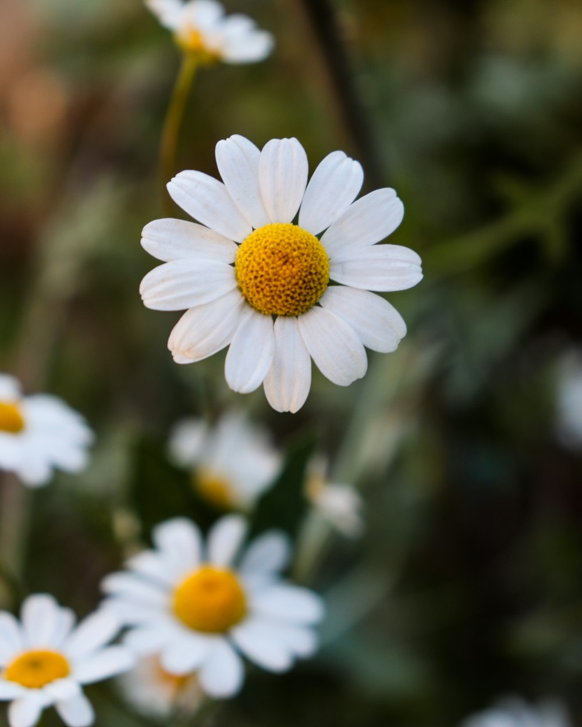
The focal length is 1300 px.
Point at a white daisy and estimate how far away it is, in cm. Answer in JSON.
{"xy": [280, 269], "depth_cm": 13.6}
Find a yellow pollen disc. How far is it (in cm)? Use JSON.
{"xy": [281, 270], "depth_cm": 13.6}
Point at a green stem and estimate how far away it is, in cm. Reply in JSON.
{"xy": [175, 117], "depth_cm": 17.1}
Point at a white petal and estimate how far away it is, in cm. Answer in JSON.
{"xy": [288, 368], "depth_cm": 13.6}
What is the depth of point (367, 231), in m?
0.14
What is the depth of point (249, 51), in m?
0.18
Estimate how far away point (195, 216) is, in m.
0.14
